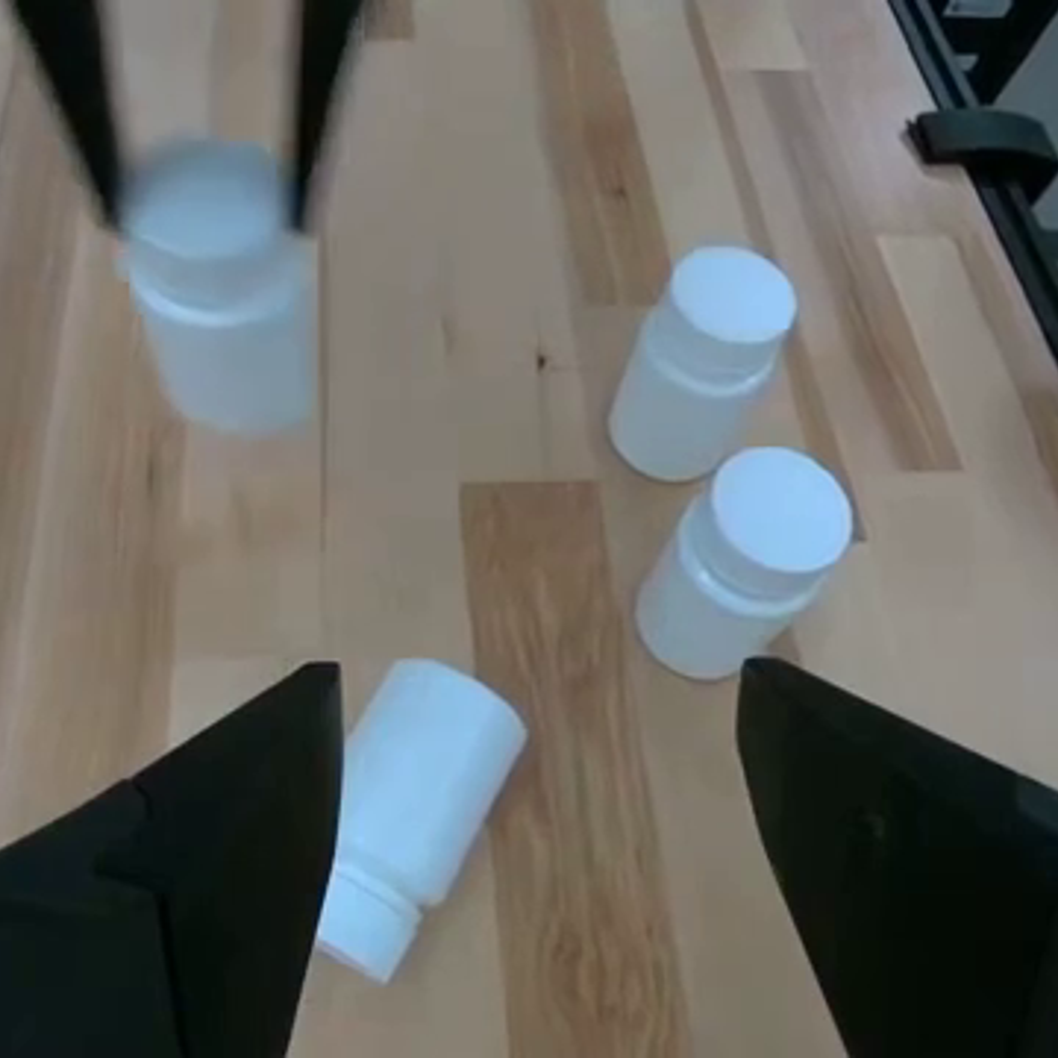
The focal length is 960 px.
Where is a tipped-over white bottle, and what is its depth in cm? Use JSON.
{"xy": [436, 745], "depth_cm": 22.8}
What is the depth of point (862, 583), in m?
0.30
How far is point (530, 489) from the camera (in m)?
0.31
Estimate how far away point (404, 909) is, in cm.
21.6
